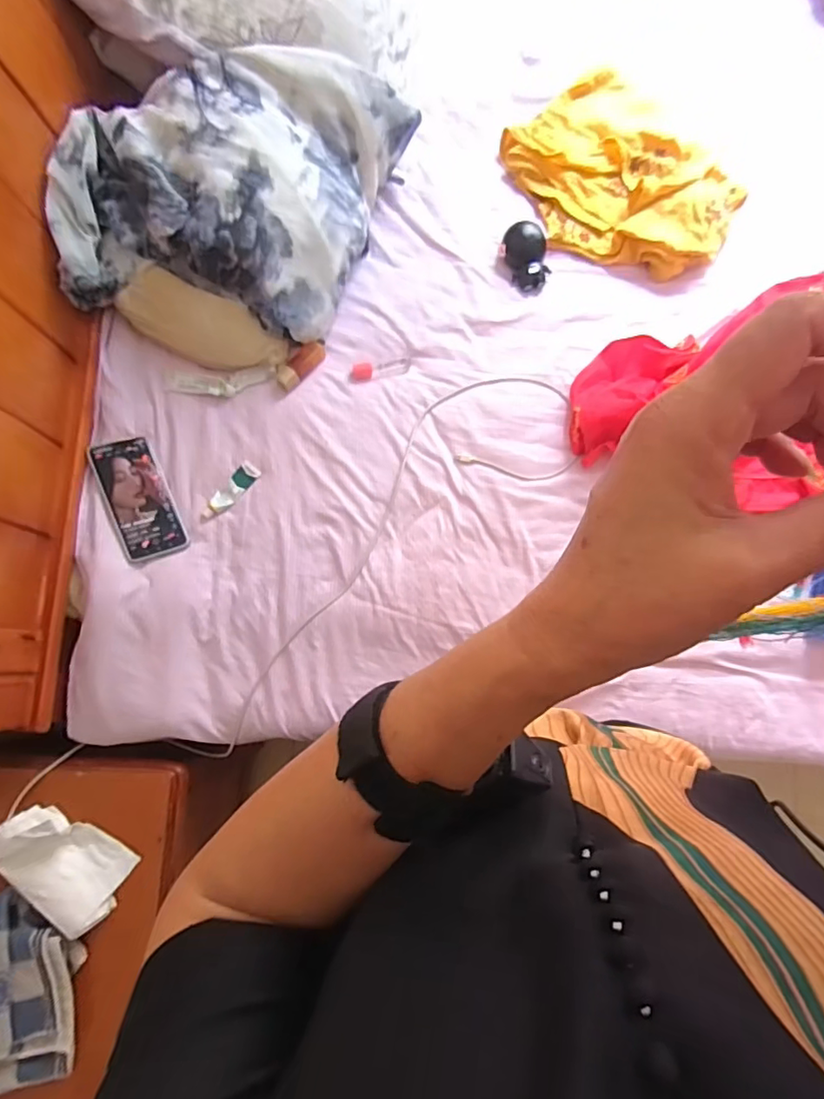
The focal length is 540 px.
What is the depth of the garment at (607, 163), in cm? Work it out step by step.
Edge pixels: (537, 114), (704, 267)
True size across the view ≈ 34.2 cm
Apparent size = sqrt((704 - 537)^2 + (267 - 114)^2) = 226 px
Distance = focal length * true size / apparent size = 540 * 34.2 / 226 = 81.7 cm
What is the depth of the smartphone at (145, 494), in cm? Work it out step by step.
Edge pixels: (113, 441), (161, 558)
True size across the view ≈ 16.8 cm
Apparent size = sqrt((161 - 113)^2 + (558 - 441)^2) = 126 px
Distance = focal length * true size / apparent size = 540 * 16.8 / 126 = 72.0 cm
